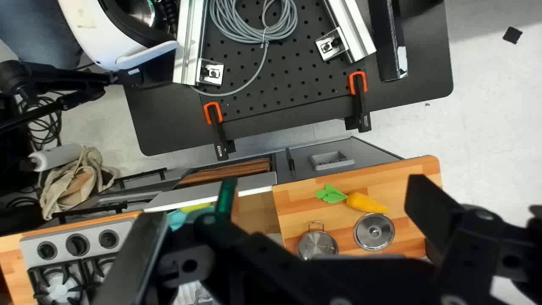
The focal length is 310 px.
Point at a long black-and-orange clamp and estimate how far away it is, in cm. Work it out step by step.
Pixel: (356, 122)
Edge pixels: (353, 72), (358, 131)
Apparent span = √((358 - 353)² + (131 - 72)²) = 59 px
Physical span ≈ 10.4 cm
Depth = focal length · physical span / apparent span = 310 · 10.4 / 59 = 54.6 cm
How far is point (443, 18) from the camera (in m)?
0.529
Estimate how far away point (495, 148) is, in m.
1.290
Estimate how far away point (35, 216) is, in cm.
124.7
